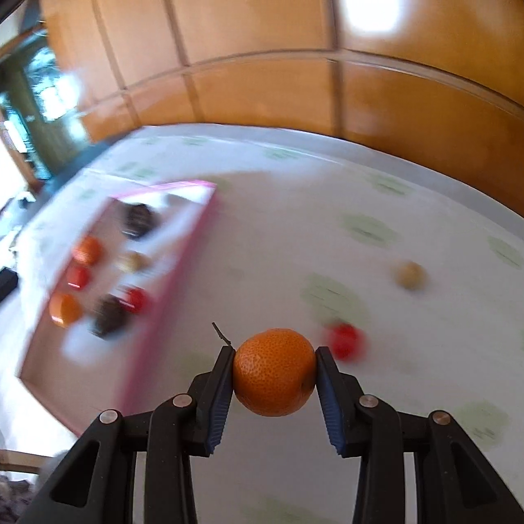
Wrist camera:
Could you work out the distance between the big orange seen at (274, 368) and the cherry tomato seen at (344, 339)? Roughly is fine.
Roughly 9 cm in a straight line.
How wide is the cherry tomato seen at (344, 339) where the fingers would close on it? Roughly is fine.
It's about 3 cm across.
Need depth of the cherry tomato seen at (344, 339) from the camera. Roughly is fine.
It's roughly 17 cm from the lens.
